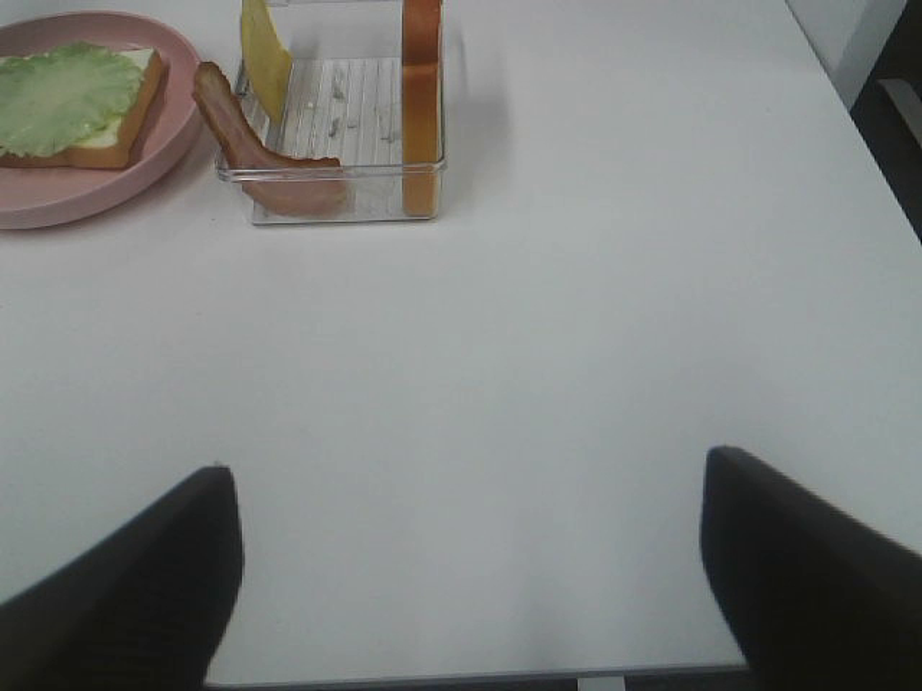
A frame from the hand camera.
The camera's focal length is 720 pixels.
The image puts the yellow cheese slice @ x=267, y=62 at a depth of 20 inches.
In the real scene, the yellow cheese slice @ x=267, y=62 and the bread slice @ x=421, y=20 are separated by 7 inches, point to point.
